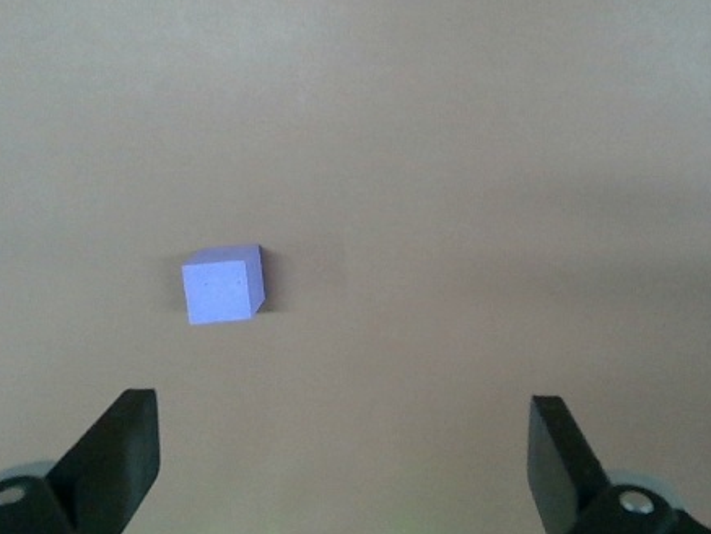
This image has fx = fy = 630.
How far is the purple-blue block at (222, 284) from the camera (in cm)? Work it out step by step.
True size: about 7.6 cm
Endpoints: (184, 287), (263, 281)
Size in pixels = sqrt((263 - 184)^2 + (287 - 281)^2) = 79 px
Distance from the camera = focal length * true size / size in pixels = 630 * 7.6 / 79 = 60.6 cm
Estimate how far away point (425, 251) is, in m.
0.642
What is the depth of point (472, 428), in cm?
67.0
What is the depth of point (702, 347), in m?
0.649
